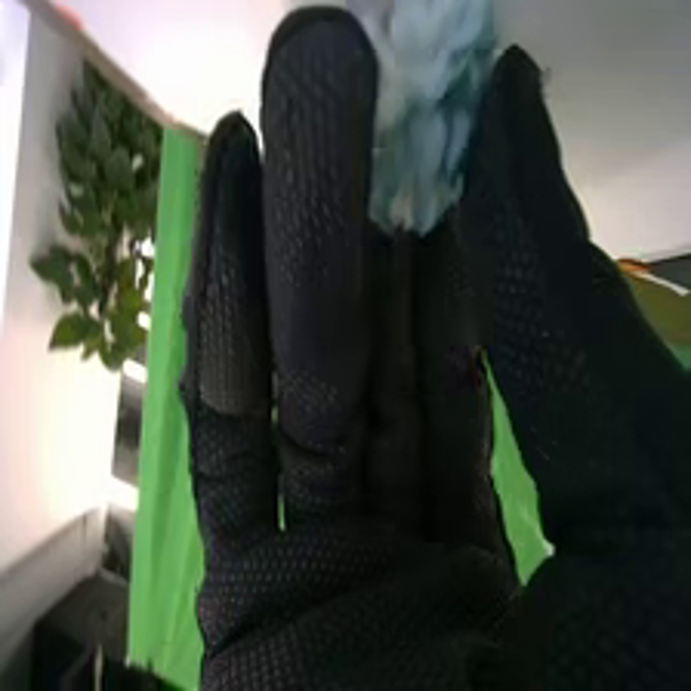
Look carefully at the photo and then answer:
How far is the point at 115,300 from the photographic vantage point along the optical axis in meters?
2.612

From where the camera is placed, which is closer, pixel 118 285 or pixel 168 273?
pixel 168 273

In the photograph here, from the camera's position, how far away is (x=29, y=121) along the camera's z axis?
2175 millimetres

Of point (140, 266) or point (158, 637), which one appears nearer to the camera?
point (158, 637)

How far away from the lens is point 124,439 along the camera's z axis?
3.520m

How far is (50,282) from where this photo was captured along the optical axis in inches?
95.04

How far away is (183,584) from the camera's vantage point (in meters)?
1.274

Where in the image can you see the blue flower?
(424, 109)

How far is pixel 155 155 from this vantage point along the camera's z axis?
8.324ft

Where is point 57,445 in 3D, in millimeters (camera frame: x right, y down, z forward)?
(-2279, 450, 2696)

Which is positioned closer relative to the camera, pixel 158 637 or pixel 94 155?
pixel 158 637

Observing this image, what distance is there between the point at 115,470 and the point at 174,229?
3050 millimetres

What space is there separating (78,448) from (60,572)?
0.580 metres

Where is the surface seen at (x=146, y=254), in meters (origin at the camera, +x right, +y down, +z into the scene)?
(-1.575, -0.389, 2.696)

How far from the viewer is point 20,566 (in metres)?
2.528

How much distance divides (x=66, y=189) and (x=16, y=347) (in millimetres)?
671

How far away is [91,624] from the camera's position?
273.2cm

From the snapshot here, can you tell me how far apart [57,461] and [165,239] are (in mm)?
2364
